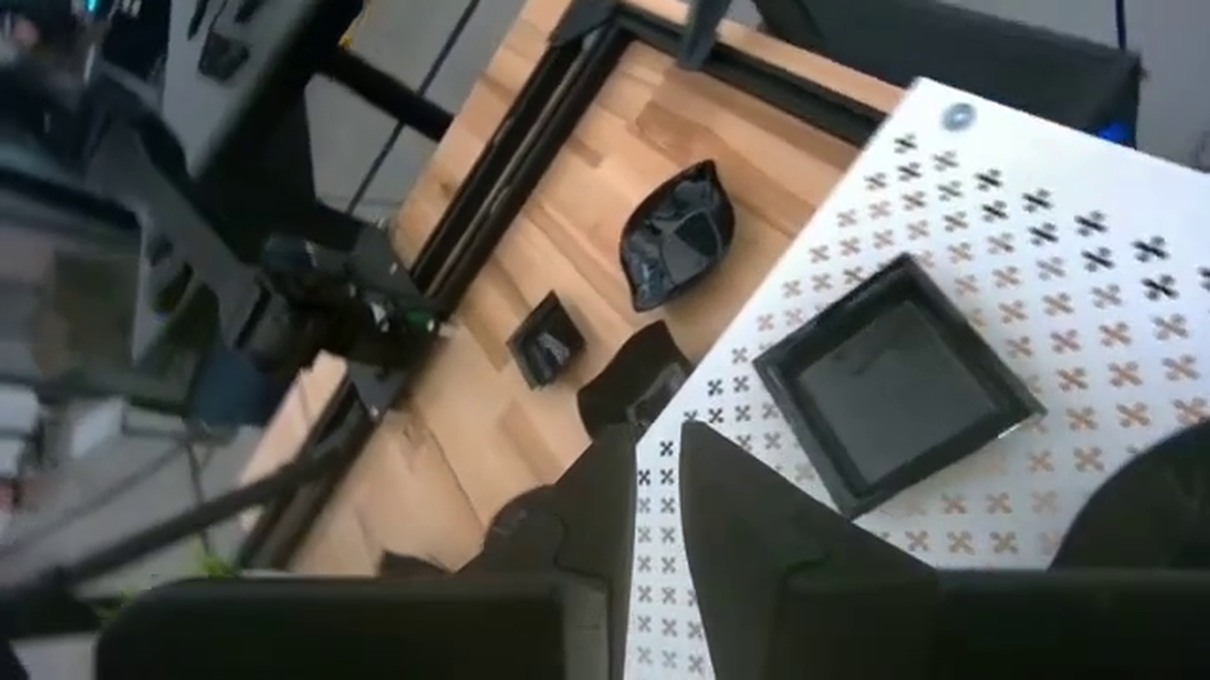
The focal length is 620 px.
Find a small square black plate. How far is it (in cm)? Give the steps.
Location: (893, 386)
Opposite edges: (797, 437), (974, 331)
Size in the image = sqrt((974 - 797)^2 + (437 - 331)^2) = 206 px
Real size ≈ 6.1 cm
Depth = focal length * real size / size in the image = 620 * 6.1 / 206 = 18.4 cm
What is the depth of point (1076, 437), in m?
0.17
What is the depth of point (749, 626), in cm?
7.1
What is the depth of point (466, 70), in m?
2.26
